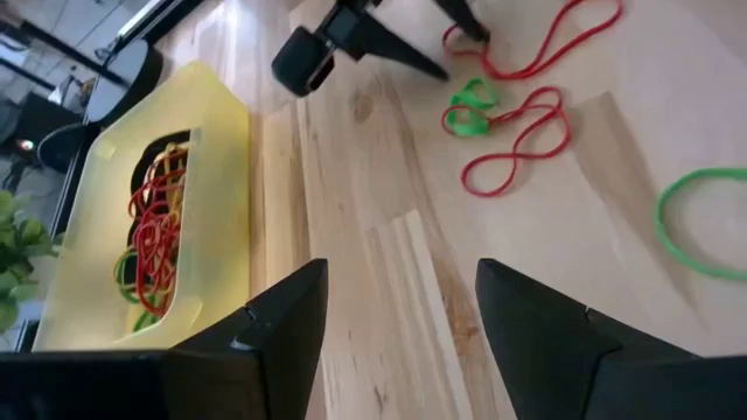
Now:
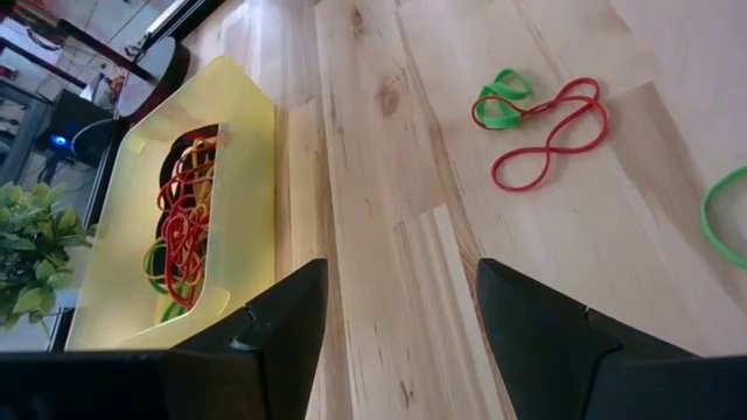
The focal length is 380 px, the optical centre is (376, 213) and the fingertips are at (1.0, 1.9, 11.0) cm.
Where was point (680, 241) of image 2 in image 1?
[636, 242]
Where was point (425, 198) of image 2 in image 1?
[397, 204]
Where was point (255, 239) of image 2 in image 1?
[228, 246]
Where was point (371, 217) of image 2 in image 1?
[345, 222]
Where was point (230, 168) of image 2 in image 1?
[203, 174]
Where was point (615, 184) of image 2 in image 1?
[577, 189]
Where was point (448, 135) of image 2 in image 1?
[420, 142]
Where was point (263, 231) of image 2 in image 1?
[237, 238]
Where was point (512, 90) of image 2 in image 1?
[480, 100]
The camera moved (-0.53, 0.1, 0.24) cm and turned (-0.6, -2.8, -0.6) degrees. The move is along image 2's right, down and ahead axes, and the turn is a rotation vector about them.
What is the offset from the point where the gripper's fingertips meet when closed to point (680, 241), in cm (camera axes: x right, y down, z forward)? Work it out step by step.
Same point in image 1: (636, 242)
Lens distortion: small
With the camera's turn undone = (636, 242) rotated by (0.6, 2.8, 0.6) degrees = (664, 242)
Shift in x = 664 - 680 = -16 px
Pixels from centre = 664 - 376 = 288 px
Depth = (focal length · move right - pixels from centre · move ahead) / shift = (380 · (-0.53) - 288 · 0.24) / (-16) = (-201.4 - 69.12) / (-16) = -270.52 / (-16) = 16.9 cm
Right of the camera ≈ 13.7 cm
Down from the camera ≈ 1.2 cm
Offset = (right, down, depth) - fingertips = (13.7, 1.2, 16.9) - (1.0, 1.9, 11.0) = (12.7, -0.7, 5.9) cm
Would the fingertips close on that exact spot? no
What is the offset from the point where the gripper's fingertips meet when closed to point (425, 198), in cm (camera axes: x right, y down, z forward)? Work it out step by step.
Same point in image 1: (397, 204)
Lens distortion: small
With the camera's turn undone = (397, 204) rotated by (0.6, 2.8, 0.6) degrees = (416, 200)
Shift in x = 416 - 425 = -9 px, too small to triangulate
Depth by eye ≈ 24.3 cm
Right of the camera = (x - centre x) · depth / focal length = (425 - 376) · 24.3 / 380 = 3.1 cm
Down from the camera = (y - centre y) · depth / focal length = (198 - 213) · 24.3 / 380 = -1.0 cm
Offset = (right, down, depth) - fingertips = (3.1, -1.0, 24.3) - (1.0, 1.9, 11.0) = (2.1, -2.9, 13.3) cm
Would the fingertips close on that exact spot? no
